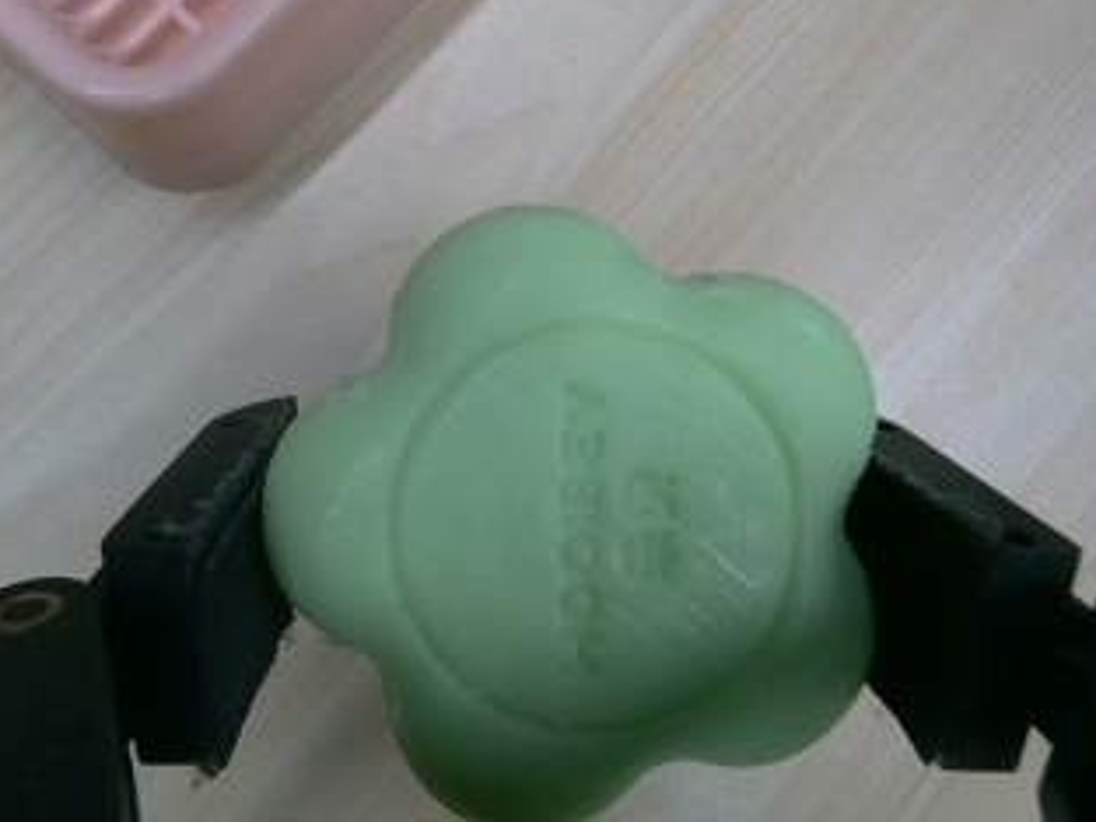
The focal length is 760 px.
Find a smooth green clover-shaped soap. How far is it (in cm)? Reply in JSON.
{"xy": [555, 501], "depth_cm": 7.2}
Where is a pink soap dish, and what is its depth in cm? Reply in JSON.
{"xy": [187, 68], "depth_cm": 12.4}
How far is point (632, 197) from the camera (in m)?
0.16
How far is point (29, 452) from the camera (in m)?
0.15
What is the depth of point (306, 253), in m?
0.16
